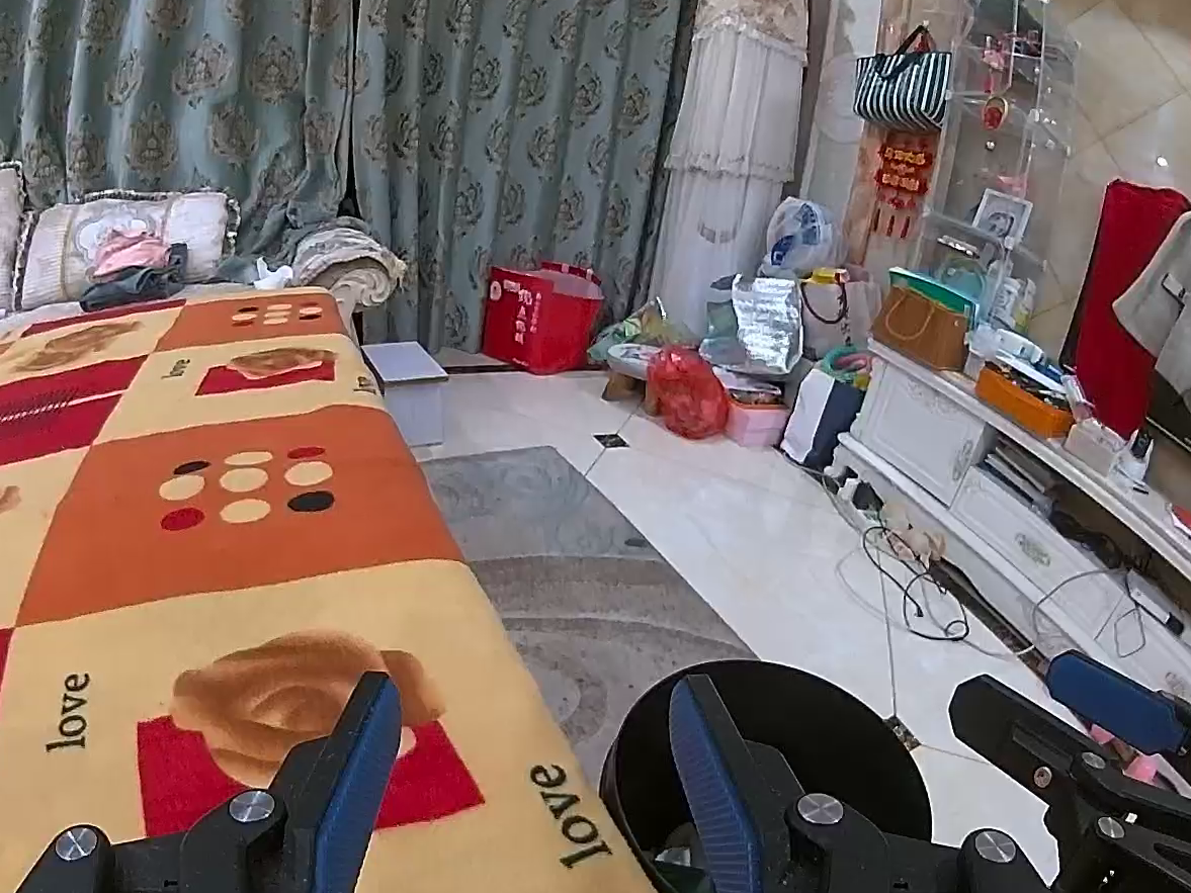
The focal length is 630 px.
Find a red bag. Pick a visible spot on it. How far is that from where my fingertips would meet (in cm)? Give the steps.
Where the fingertips would meet: at (533, 704), depth ≈ 13.1 cm
Red bag: at (539, 316), depth ≈ 204.2 cm
Forward = object depth - fingertip depth = 204.2 - 13.1 = 191.1 cm
Right of the fingertips ≈ 1.8 cm
Down from the fingertips ≈ -80.5 cm
Straight-line distance = √(forward² + right² + down²) = √(191.1² + 1.8² + (-80.5)²) = 207.4 cm
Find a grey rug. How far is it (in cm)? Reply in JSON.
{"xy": [590, 603], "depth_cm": 116.8}
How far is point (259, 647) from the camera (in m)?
0.328
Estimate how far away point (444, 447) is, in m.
1.611
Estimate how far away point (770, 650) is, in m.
1.118
